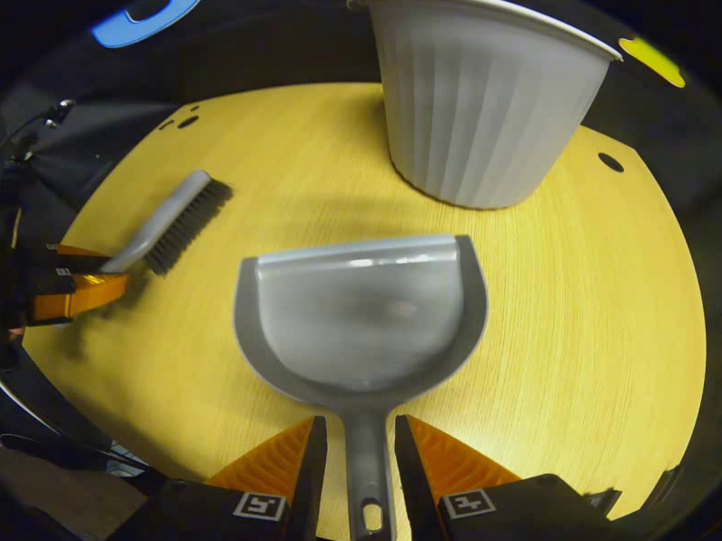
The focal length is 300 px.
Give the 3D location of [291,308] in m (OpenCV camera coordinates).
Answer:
(-0.058, 0.036, 0.239)

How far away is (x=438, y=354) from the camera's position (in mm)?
214

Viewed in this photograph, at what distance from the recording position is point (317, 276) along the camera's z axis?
245mm

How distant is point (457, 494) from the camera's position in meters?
0.061

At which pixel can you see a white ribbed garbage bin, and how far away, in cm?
(479,100), 16.0 cm

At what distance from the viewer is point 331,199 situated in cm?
31.1

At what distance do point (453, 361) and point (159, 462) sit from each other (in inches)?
12.22

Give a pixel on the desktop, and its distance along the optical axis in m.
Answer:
(588, 309), 0.220 m

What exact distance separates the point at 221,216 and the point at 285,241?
104 millimetres

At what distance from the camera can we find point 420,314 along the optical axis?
23.0 cm

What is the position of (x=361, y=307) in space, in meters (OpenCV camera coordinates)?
(0.000, 0.034, 0.236)

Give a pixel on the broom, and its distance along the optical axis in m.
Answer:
(170,219), 0.261 m

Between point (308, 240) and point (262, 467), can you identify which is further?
point (308, 240)

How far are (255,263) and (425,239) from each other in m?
0.151

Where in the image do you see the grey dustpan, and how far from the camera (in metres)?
(362, 318), 0.233 metres

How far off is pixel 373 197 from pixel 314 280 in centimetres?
13.0

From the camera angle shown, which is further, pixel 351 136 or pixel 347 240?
pixel 351 136

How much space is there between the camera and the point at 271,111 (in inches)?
16.97

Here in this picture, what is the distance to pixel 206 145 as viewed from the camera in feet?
1.330

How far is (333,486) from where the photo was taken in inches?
6.60

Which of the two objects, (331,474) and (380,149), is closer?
(331,474)
